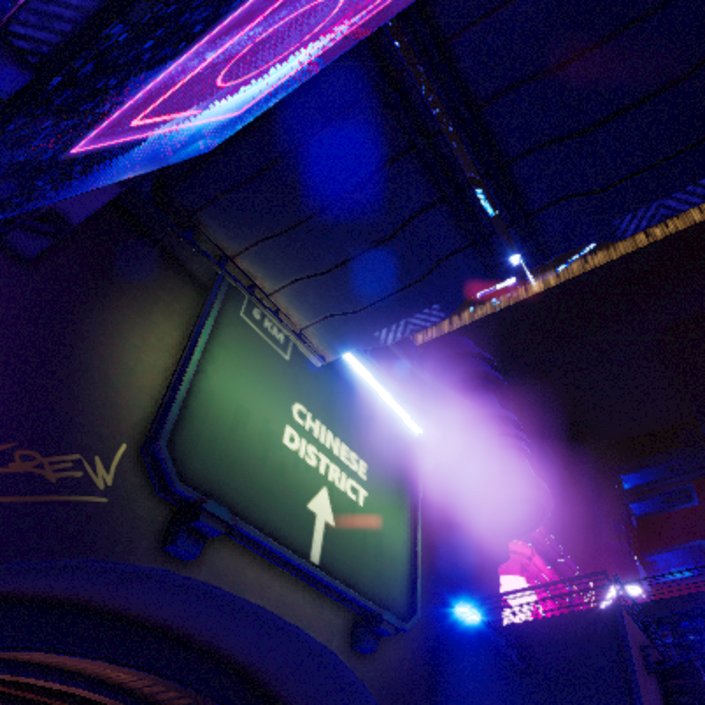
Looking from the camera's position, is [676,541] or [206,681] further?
[676,541]

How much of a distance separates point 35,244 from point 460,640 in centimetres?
1256

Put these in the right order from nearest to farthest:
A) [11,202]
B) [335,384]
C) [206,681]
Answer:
[11,202]
[206,681]
[335,384]

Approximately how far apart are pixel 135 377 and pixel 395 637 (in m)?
8.41

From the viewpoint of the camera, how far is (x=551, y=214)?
830cm

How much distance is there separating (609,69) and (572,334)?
75.2 m

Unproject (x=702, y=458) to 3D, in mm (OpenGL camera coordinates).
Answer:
(49475, -15016, -72647)

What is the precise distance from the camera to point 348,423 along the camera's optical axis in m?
13.7

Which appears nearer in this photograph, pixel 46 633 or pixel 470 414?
pixel 46 633

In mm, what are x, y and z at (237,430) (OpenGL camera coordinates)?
(-2031, -1495, -10447)

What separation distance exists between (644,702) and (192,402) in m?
10.9

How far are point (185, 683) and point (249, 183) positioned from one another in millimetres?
9482

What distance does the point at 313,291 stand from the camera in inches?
384

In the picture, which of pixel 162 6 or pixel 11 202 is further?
pixel 11 202

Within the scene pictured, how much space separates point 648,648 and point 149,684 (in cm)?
1136

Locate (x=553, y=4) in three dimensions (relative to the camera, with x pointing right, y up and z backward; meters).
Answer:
(2.31, 3.86, -6.64)

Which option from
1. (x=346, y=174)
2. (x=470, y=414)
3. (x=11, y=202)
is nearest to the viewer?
(x=11, y=202)

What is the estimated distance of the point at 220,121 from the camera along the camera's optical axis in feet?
20.0

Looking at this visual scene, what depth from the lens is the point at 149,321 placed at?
10.8 m

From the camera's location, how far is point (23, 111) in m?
3.03

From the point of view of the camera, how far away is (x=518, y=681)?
1209 cm

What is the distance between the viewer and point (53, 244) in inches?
386

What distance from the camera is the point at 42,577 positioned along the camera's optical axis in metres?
8.38
